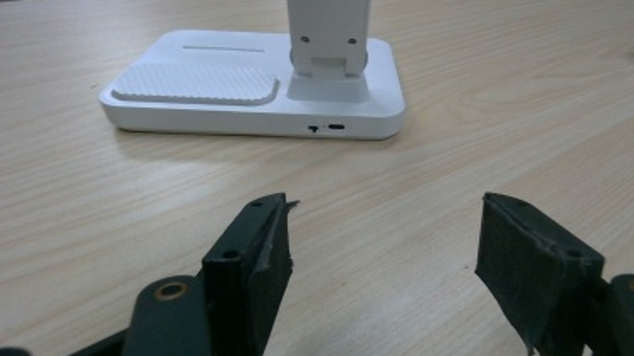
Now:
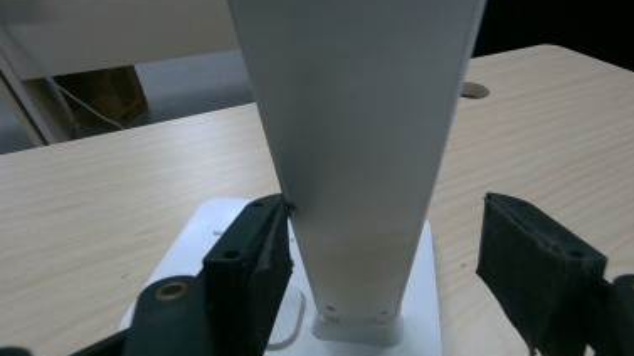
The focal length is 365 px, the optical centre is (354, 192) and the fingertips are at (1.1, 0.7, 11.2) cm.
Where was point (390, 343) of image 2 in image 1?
[359, 99]
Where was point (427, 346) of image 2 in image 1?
[392, 102]
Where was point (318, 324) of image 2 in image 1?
[293, 84]
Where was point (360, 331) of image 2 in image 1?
[331, 86]
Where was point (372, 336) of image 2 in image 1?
[342, 93]
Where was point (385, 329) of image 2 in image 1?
[354, 84]
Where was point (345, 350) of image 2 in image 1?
[318, 105]
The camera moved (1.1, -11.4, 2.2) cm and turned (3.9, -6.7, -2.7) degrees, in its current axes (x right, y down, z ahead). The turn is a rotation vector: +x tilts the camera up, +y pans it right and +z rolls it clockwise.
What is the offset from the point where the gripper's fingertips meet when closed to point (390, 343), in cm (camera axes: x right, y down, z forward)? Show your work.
Match in image 1: (359, 99)
Lens distortion: small
With the camera's turn undone = (359, 99) rotated by (-3.9, 6.7, 2.7) degrees = (405, 126)
Parallax in y = 126 - 343 = -217 px
Pixels from centre = 126 - 192 = -66 px
Depth = (focal length * move down - pixels from centre * move ahead) / parallax = (365 * (-11.4) - (-66) * 2.2) / (-217) = (-4161 - (-145.2)) / (-217) = -4015.8 / (-217) = 18.5 cm
Right of the camera = (x - centre x) * depth / focal length = (390 - 354) * 18.5 / 365 = 1.8 cm
Down from the camera = (y - centre y) * depth / focal length = (343 - 192) * 18.5 / 365 = 7.7 cm
Offset = (right, down, depth) - fingertips = (1.8, 7.7, 18.5) - (1.1, 0.7, 11.2) = (0.7, 7.0, 7.3) cm
Is that point where the fingertips would close? no
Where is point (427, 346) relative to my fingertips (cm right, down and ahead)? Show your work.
Match in image 1: (392, 102)
Lens distortion: small
With the camera's turn undone = (392, 102) rotated by (-3.9, 6.7, 2.7) degrees = (439, 129)
Parallax in y = 129 - 346 = -217 px
Pixels from centre = 129 - 192 = -63 px
Depth = (focal length * move down - pixels from centre * move ahead) / parallax = (365 * (-11.4) - (-63) * 2.2) / (-217) = (-4161 - (-138.6)) / (-217) = -4022.4 / (-217) = 18.5 cm
Right of the camera = (x - centre x) * depth / focal length = (427 - 354) * 18.5 / 365 = 3.7 cm
Down from the camera = (y - centre y) * depth / focal length = (346 - 192) * 18.5 / 365 = 7.8 cm
Offset = (right, down, depth) - fingertips = (3.7, 7.8, 18.5) - (1.1, 0.7, 11.2) = (2.6, 7.1, 7.3) cm
Is that point where the fingertips would close? no
